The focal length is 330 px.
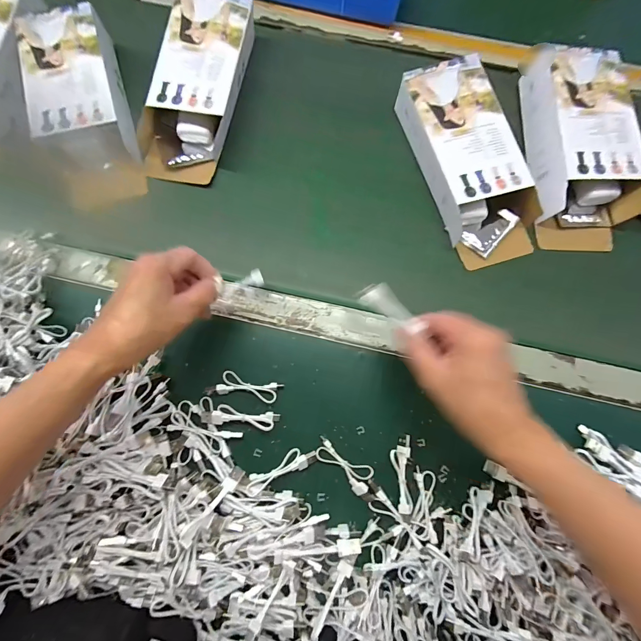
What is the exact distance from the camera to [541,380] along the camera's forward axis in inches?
15.06

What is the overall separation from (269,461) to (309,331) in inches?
5.78

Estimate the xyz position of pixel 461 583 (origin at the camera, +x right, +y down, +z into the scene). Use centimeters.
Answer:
(13.0, 24.4, 31.1)

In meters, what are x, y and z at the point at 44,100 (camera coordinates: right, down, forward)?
(-0.325, -0.258, 0.372)

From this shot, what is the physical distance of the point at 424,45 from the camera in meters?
0.484

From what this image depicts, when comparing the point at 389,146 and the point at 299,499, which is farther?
the point at 389,146

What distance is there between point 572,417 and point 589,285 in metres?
0.230

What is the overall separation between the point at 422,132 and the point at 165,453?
1.523ft

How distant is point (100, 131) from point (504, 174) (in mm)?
480

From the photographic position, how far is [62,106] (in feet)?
1.224

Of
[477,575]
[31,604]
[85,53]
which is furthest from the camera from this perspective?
[85,53]

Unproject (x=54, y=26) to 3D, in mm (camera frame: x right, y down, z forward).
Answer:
(-331, -366, 395)

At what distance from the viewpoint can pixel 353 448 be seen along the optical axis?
35.3 centimetres

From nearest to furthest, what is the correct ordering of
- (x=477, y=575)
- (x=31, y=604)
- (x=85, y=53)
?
(x=31, y=604) → (x=477, y=575) → (x=85, y=53)

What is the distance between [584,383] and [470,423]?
228 millimetres

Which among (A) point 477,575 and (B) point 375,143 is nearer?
(A) point 477,575

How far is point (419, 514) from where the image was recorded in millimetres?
337

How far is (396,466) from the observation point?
343 millimetres

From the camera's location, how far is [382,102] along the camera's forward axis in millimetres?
458

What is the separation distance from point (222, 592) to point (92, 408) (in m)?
0.212

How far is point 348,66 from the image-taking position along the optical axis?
0.454m

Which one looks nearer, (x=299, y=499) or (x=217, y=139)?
(x=299, y=499)

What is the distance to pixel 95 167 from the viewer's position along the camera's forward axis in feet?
1.293
